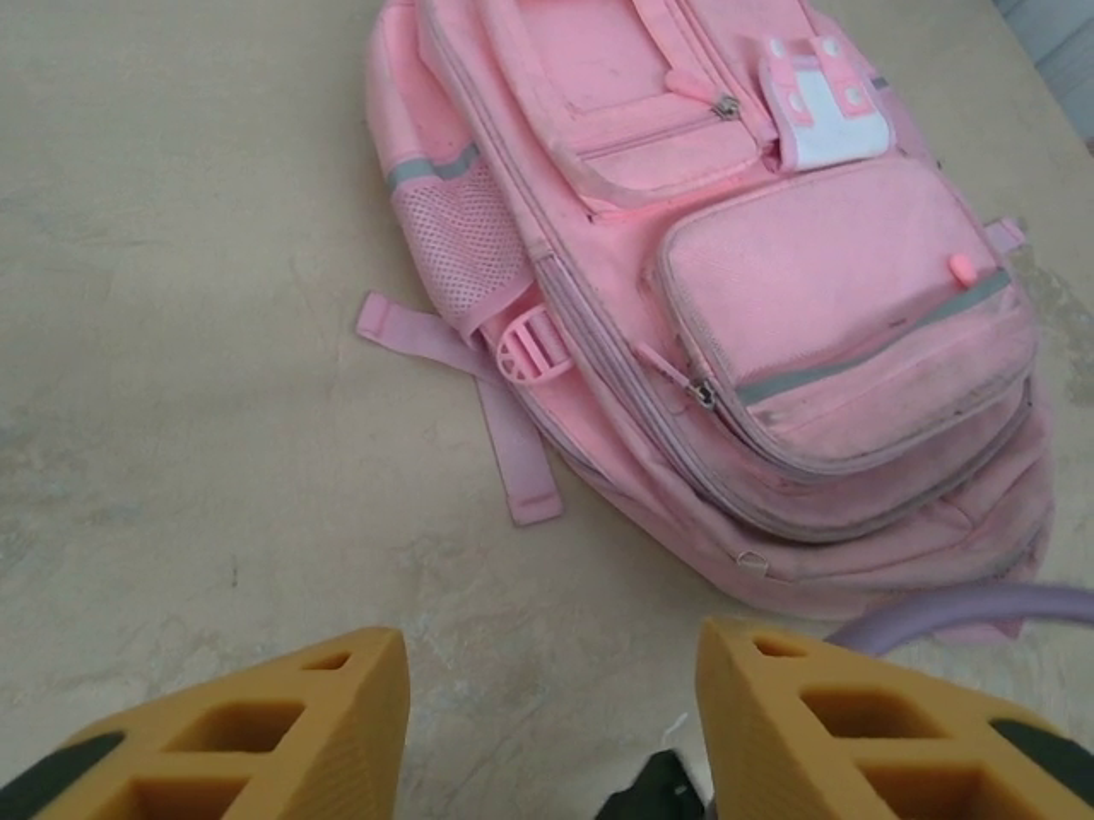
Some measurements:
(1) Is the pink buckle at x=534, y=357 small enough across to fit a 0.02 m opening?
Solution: No.
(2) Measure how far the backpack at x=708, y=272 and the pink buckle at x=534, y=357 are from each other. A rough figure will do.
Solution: About 0.09 m.
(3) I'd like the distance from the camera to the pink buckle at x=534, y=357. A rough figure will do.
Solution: About 0.32 m.
